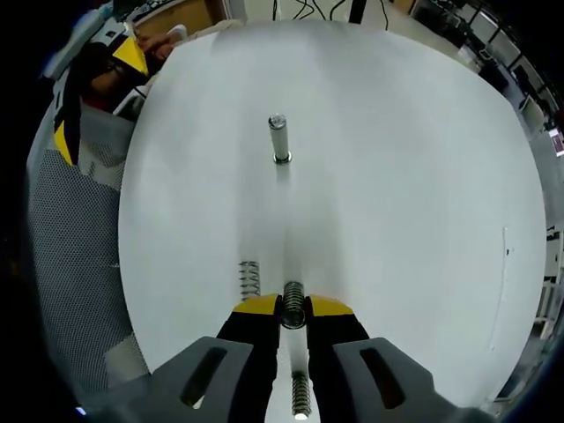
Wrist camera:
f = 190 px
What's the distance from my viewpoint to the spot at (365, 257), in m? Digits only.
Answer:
0.152
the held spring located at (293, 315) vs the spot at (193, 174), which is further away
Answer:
spot at (193, 174)
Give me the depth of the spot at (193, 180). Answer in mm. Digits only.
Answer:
167
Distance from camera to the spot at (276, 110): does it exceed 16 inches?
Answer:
no
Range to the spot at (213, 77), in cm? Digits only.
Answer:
19.0
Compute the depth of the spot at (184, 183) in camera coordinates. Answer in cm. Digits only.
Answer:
16.7
